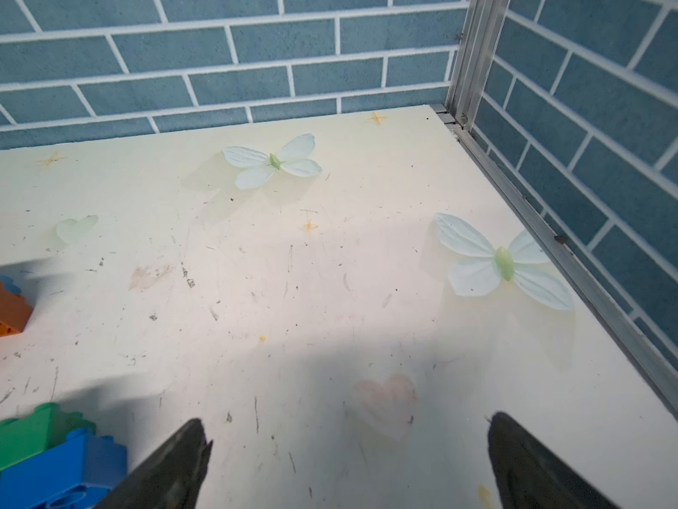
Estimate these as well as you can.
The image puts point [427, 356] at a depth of 184 mm.
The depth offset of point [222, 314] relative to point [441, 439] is 49 mm.
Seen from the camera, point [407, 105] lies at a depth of 408 mm.
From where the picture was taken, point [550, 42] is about 296 mm away.
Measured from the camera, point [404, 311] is 205 mm away.
